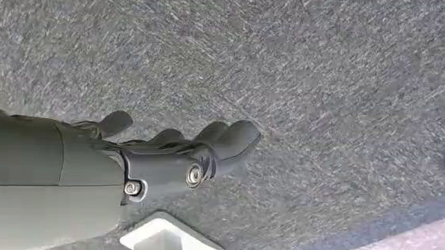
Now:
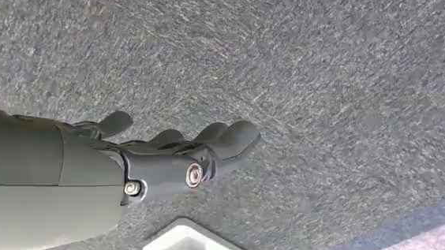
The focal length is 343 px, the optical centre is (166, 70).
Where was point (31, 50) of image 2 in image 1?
[19, 37]
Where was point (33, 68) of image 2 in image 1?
[20, 56]
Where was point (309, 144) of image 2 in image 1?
[288, 147]
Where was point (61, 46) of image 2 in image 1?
[50, 36]
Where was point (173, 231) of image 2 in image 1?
[151, 223]
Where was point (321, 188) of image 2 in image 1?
[296, 190]
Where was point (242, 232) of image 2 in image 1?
[218, 228]
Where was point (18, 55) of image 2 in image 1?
[6, 42]
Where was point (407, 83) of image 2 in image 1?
[384, 94]
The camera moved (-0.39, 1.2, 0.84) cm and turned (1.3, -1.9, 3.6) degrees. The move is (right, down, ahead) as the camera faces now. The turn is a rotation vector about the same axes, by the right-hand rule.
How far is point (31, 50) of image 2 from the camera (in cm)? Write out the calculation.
Same point in image 1: (19, 37)
Lens distortion: small
Without the rotation = (19, 37) rotated by (-1.3, 1.9, -3.6) degrees = (31, 54)
Disparity in y = 54 - 50 = 4 px, too small to triangulate
Depth by eye ≈ 82.5 cm
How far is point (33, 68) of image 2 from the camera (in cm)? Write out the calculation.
Same point in image 1: (20, 56)
Lens distortion: small
Without the rotation = (20, 56) rotated by (-1.3, 1.9, -3.6) degrees = (33, 73)
Disparity in y = 73 - 68 = 5 px, too small to triangulate
Depth by eye ≈ 85.5 cm
